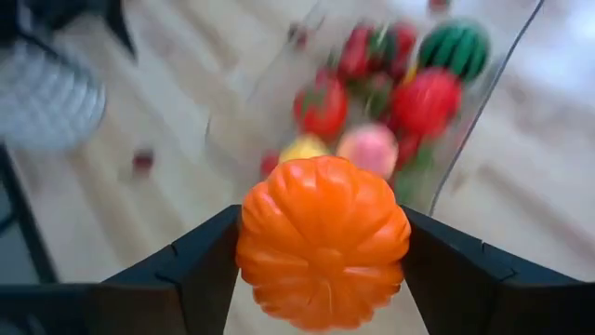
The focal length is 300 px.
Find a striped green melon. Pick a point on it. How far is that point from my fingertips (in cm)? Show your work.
Where the fingertips would meet: at (325, 218), depth ≈ 10.9 cm
Striped green melon: at (456, 45), depth ≈ 26.8 cm
Ahead = object depth - fingertip depth = 26.8 - 10.9 = 15.9 cm
Right of the fingertips ≈ 13.2 cm
Down from the fingertips ≈ -12.6 cm
Straight-line distance = sqrt(ahead^2 + right^2 + down^2) = sqrt(15.9^2 + 13.2^2 + (-12.6)^2) = 24.2 cm
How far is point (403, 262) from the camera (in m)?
0.10
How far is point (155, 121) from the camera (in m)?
0.37
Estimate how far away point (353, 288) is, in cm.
8.8
